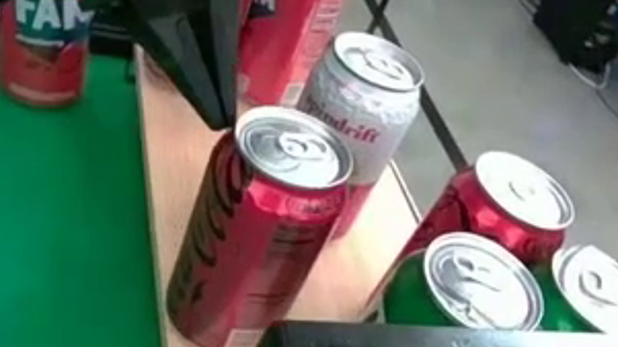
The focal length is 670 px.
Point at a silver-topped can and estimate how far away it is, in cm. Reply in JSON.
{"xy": [364, 83], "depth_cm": 35.7}
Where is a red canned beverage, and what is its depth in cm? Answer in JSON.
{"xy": [267, 206], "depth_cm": 28.2}
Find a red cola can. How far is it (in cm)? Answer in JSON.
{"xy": [44, 25], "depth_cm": 45.5}
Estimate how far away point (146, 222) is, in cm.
46.1
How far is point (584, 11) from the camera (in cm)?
306.1
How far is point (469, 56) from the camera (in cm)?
289.8
